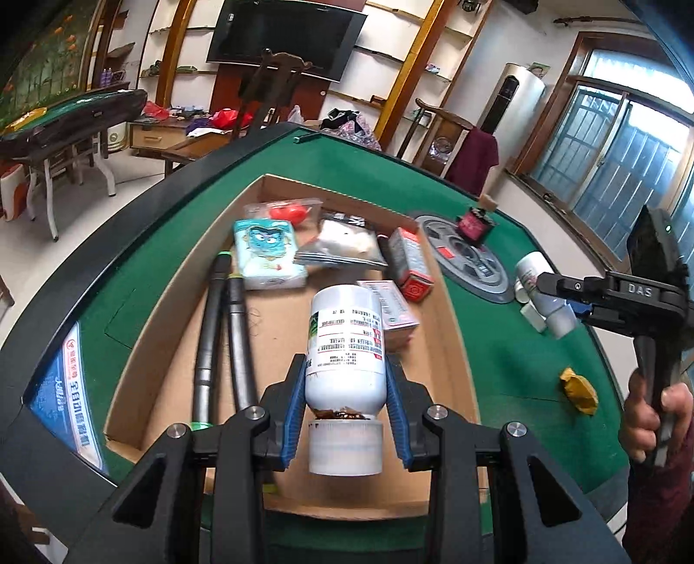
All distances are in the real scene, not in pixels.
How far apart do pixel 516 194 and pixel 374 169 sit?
1765 mm

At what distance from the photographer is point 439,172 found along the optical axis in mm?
1279

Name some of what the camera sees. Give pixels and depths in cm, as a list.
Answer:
- cardboard box (451, 347): 19.8 cm
- green counter (512, 360): 26.1 cm
- white pill bottle (345, 347): 10.1 cm

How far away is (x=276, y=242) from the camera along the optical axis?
0.220 meters

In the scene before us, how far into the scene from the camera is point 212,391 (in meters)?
0.130

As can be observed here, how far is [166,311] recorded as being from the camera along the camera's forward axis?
5.32 inches

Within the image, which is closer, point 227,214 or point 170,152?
point 227,214

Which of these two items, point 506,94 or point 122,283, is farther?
point 506,94

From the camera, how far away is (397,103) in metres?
1.744

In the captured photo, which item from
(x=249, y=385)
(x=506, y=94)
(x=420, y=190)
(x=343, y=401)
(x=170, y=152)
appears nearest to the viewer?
(x=343, y=401)

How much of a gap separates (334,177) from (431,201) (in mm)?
229

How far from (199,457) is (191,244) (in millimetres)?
212

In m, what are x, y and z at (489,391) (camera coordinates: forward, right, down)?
(0.217, 0.137, 0.095)

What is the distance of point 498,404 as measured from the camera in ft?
0.688

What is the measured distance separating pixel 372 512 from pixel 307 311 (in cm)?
15.1

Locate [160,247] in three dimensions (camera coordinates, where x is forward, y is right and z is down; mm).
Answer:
(202, -173, -42)

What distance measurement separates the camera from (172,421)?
116 millimetres

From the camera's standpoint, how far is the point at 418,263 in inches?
10.35
